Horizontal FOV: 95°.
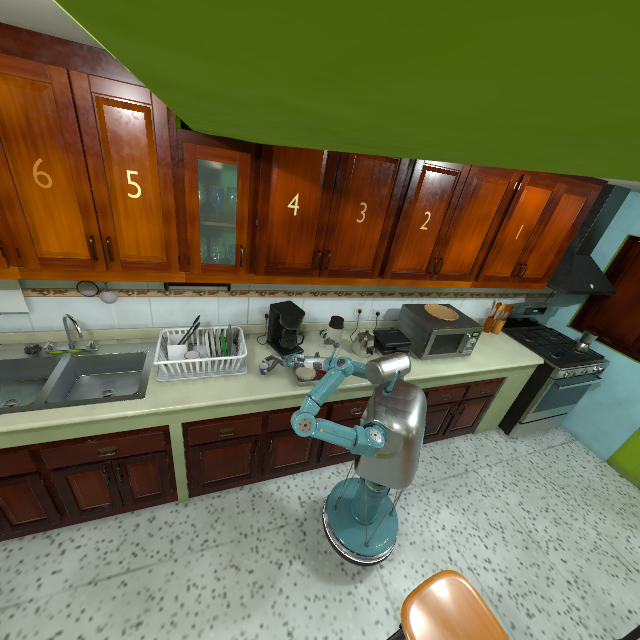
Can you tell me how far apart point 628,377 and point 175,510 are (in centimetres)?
390.2

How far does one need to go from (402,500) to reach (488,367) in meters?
1.209

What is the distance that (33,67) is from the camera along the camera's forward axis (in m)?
0.958

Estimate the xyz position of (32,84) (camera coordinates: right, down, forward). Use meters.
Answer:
(-0.974, -0.798, 0.981)

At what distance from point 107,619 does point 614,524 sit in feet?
11.368

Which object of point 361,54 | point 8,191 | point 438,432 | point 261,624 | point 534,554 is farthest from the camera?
point 438,432

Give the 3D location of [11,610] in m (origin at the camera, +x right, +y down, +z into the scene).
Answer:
(-1.475, 1.389, 1.384)

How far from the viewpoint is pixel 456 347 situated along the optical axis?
223.5cm

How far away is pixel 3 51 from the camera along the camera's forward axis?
934 mm

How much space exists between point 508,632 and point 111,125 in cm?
312.2

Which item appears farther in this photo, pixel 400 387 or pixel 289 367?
pixel 289 367

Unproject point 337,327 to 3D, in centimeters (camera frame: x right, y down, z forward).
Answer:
(12.2, 5.2, 202.1)

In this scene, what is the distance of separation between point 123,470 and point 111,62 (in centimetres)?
186.7

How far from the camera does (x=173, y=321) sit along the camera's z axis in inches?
75.24

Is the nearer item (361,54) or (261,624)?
(361,54)

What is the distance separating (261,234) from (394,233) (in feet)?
2.617

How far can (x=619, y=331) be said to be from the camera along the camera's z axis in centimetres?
278.7

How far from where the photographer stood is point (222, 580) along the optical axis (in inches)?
63.16

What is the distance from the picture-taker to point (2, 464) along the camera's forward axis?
133.9 centimetres

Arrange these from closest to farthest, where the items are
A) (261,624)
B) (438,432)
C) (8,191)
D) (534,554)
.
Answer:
1. (8,191)
2. (261,624)
3. (534,554)
4. (438,432)

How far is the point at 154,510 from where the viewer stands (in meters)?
1.845

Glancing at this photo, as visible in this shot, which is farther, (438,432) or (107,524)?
(438,432)

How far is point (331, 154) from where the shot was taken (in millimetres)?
1395
